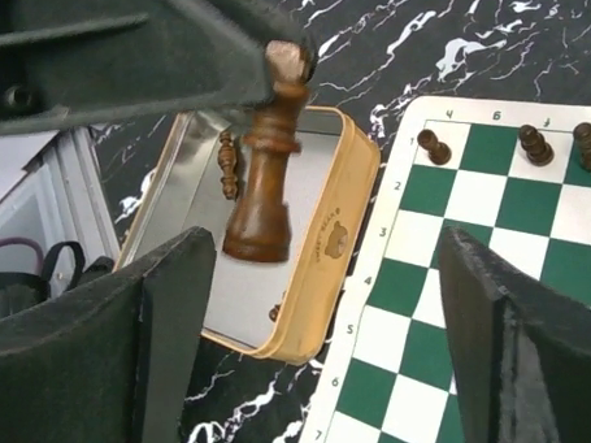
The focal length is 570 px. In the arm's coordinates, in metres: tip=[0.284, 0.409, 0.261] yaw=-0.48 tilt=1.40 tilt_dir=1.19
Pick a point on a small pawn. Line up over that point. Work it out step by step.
Small pawn: at (437, 148)
Spot straight below the gripper: (322, 240)
Gap right in the image ≈ -0.039 m, ignoring height (the point only appears right of the landing spot because of the viewpoint)
Gap up in the image ≈ 0.153 m
Image right, in the arm's axes = (cos(yaw), sin(yaw)) = (cos(-0.48), sin(-0.48)) = (0.887, -0.462)
Image up, in the arm's axes = (-sin(yaw), cos(yaw)) = (0.462, 0.887)
Move = gap right × image right + gap up × image up = -0.039 × (0.887, -0.462) + 0.153 × (0.462, 0.887) = (0.036, 0.154) m
Goal = tip + move = (0.284, 0.409) + (0.036, 0.154) = (0.320, 0.563) m
Distance to move = √(0.036² + 0.154²) = 0.158 m
Lined up already (within 0.02 m)? 0.158 ≥ 0.02, so no
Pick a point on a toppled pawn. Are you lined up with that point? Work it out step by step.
Toppled pawn: at (535, 147)
Spot straight below the gripper: (322, 240)
Gap right in the image ≈ 0.029 m
Gap up in the image ≈ 0.128 m
Image right, in the arm's axes = (cos(yaw), sin(yaw)) = (cos(-0.48), sin(-0.48)) = (0.887, -0.462)
Image up, in the arm's axes = (-sin(yaw), cos(yaw)) = (0.462, 0.887)
Move = gap right × image right + gap up × image up = 0.029 × (0.887, -0.462) + 0.128 × (0.462, 0.887) = (0.085, 0.100) m
Goal = tip + move = (0.284, 0.409) + (0.085, 0.100) = (0.369, 0.509) m
Distance to move = √(0.085² + 0.100²) = 0.131 m
Lined up (within 0.02 m)? 0.131 ≥ 0.02, so no
